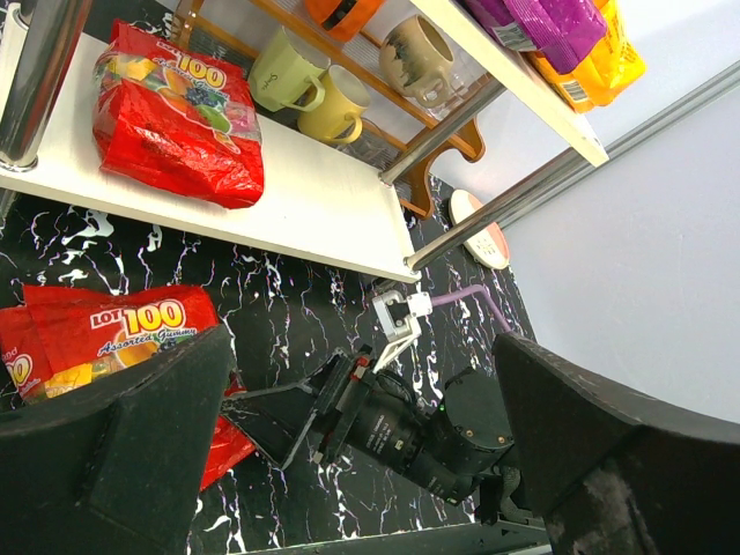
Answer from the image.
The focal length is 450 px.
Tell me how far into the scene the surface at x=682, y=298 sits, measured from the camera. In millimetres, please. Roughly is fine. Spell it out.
Eight hundred forty-seven millimetres
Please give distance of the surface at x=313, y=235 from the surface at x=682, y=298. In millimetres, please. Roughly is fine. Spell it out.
Seven hundred thirty-five millimetres
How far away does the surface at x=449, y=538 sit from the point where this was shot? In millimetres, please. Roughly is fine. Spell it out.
Five hundred fifty-one millimetres
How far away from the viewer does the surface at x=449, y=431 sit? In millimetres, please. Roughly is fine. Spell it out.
Three hundred seven millimetres
